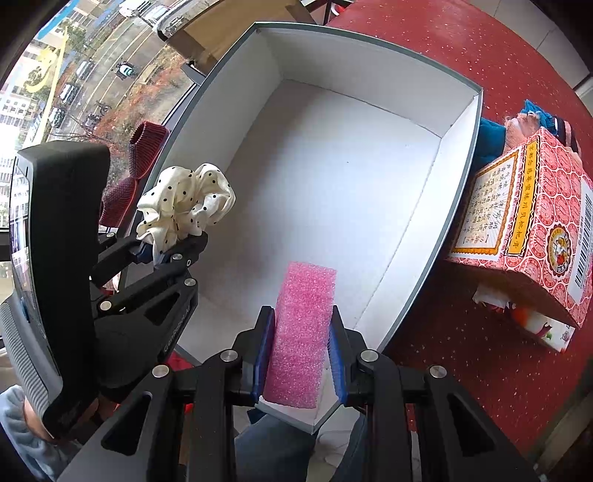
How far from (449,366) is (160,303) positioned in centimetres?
27.0

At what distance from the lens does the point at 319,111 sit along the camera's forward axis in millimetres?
208

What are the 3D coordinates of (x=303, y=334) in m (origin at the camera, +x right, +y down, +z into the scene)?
(0.002, 0.036, 0.099)

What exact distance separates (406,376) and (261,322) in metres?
0.065

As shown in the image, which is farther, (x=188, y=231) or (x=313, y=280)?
(x=188, y=231)

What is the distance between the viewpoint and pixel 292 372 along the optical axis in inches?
3.64

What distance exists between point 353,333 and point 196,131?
19.5 cm

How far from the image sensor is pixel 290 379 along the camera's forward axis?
0.300 feet

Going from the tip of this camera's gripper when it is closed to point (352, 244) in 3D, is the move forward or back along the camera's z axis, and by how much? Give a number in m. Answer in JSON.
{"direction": "forward", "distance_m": 0.077}

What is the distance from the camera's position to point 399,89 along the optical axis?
142 mm

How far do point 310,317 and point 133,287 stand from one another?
0.324ft

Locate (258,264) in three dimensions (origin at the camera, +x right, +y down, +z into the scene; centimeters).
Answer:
(-4.0, 1.0, 22.5)

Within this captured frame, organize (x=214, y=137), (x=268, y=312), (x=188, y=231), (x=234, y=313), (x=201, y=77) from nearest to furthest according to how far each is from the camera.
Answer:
(x=268, y=312) → (x=188, y=231) → (x=214, y=137) → (x=234, y=313) → (x=201, y=77)

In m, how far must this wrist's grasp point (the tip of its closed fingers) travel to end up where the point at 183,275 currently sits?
0.079

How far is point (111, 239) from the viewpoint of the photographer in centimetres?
12.9

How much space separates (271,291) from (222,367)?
15.5 cm

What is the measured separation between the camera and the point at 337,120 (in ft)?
0.673

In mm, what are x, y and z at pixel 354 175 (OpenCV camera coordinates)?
(53, -74, 204)

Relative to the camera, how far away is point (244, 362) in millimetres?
74

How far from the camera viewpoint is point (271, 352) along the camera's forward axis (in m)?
0.096

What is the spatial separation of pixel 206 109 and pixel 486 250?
22.4 cm

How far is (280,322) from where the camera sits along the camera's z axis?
4.01 inches

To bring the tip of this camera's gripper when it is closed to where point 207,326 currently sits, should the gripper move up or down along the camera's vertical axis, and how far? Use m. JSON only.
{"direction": "down", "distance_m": 0.035}

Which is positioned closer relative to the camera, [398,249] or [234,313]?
[398,249]

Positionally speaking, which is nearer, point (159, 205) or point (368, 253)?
point (159, 205)

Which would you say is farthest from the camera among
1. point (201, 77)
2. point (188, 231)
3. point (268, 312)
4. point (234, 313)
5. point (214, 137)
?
point (201, 77)

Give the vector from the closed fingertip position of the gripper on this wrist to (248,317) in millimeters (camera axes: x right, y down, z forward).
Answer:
(-54, 30, 100)
